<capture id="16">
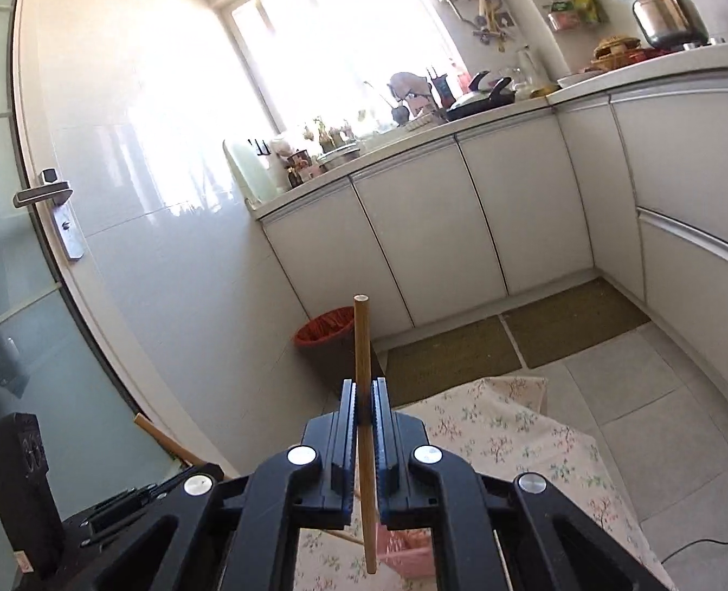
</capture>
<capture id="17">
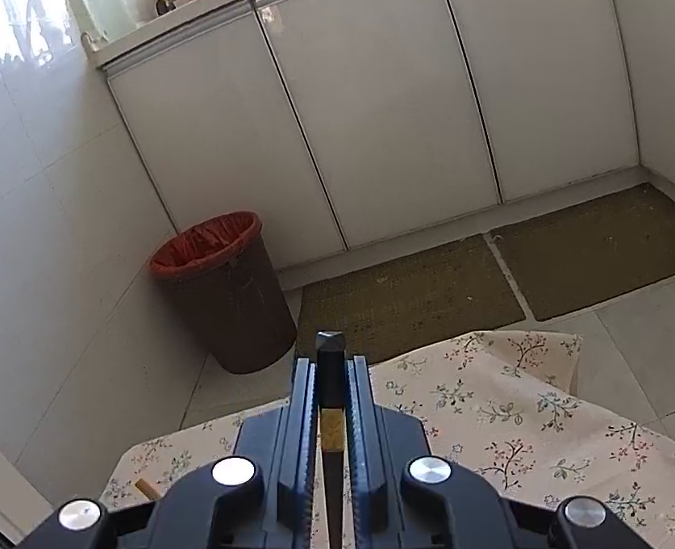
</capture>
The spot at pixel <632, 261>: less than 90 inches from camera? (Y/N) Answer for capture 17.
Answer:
Y
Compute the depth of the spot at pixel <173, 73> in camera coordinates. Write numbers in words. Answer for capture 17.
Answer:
forty inches
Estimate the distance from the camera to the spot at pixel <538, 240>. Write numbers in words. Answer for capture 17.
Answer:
forty-five inches
